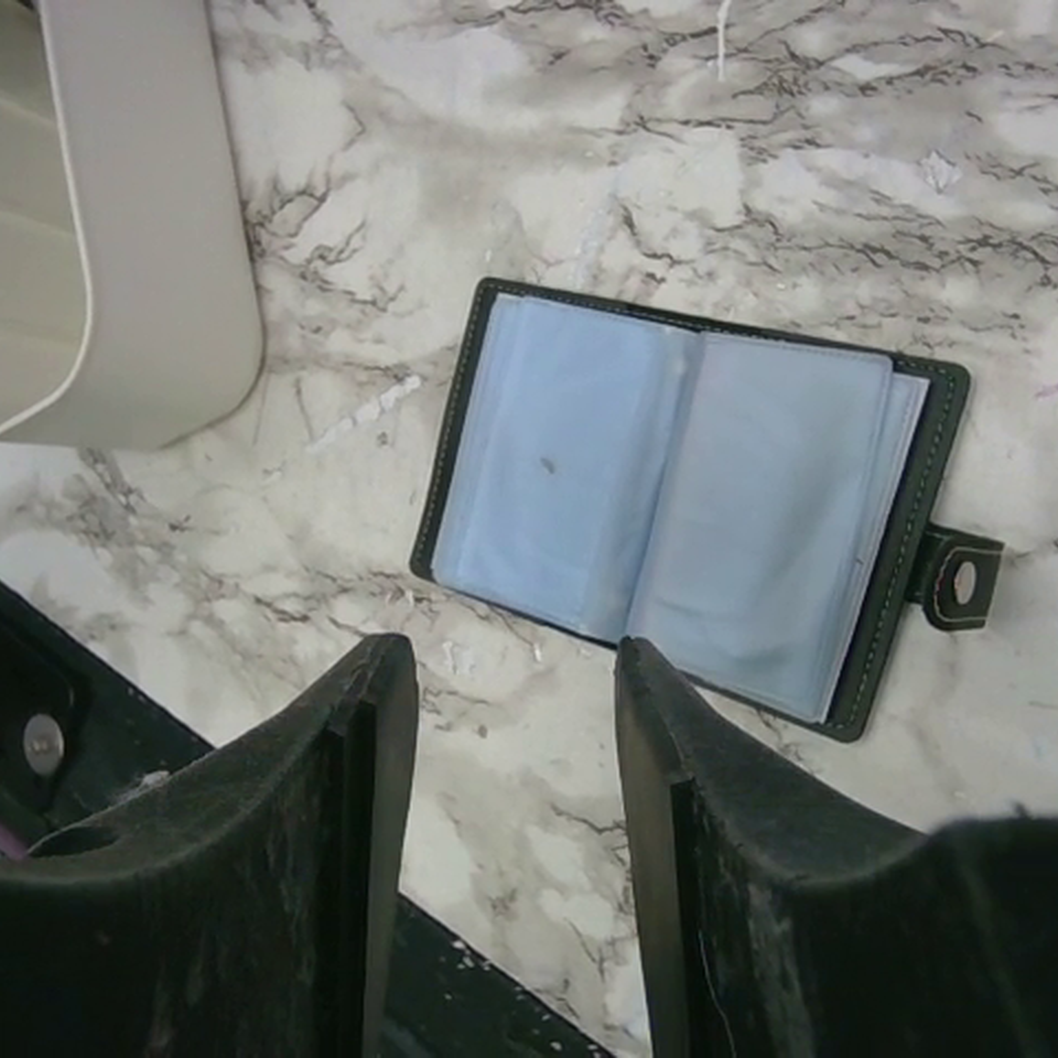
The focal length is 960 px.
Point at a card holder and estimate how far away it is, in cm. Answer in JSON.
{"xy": [607, 452], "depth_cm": 28.8}
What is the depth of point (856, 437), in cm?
24.5
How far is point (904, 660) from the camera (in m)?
0.253
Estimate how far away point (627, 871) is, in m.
0.294
